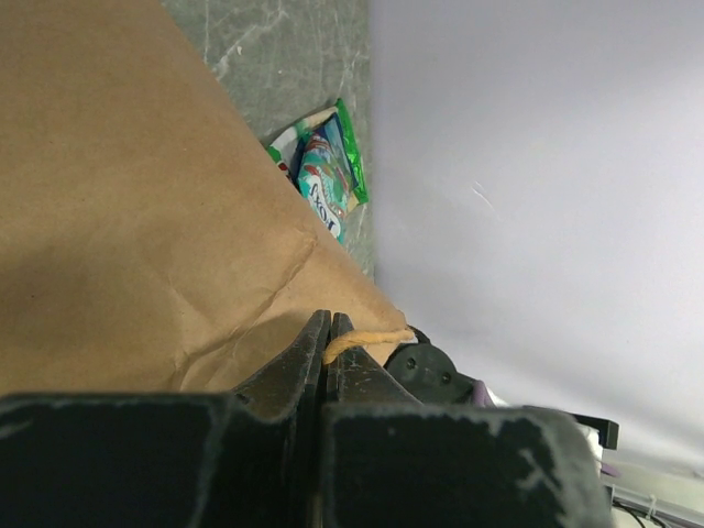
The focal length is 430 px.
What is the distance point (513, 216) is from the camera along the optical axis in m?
0.783

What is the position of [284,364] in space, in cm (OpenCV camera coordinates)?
(-1.5, 2.2, 9.6)

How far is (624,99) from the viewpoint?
650 mm

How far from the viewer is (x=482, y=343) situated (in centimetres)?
89.3

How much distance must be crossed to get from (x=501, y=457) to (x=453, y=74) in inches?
32.55

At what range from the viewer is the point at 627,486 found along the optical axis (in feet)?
2.639

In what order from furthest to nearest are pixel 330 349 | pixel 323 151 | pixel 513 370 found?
pixel 513 370 > pixel 323 151 > pixel 330 349

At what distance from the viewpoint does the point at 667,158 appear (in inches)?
25.46

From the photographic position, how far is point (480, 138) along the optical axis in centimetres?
77.0

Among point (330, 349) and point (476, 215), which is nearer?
point (330, 349)

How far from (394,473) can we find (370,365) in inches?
2.52

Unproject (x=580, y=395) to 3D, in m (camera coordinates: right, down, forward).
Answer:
(0.446, 0.249, 0.830)

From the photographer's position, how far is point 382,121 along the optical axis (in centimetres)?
84.8

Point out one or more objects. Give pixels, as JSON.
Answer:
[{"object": "bag wall", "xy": [133, 220]}]

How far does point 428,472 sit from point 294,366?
66mm

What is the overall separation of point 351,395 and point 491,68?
0.781 metres

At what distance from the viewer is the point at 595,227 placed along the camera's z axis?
2.373 feet

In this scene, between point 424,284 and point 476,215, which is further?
point 424,284
